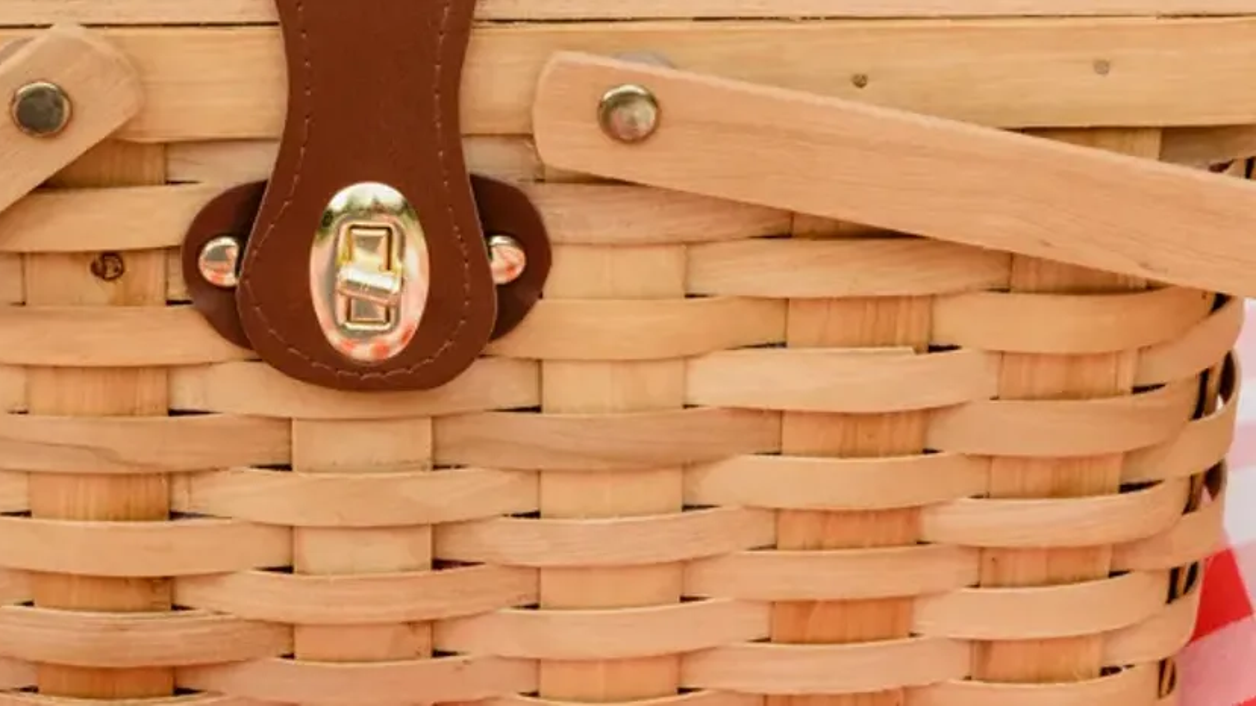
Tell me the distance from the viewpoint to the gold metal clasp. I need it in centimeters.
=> 71.5 cm
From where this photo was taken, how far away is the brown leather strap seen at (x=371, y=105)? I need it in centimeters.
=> 70.1 cm
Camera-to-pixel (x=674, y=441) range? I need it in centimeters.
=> 73.5 cm
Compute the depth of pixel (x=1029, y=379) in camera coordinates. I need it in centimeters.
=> 73.6 cm
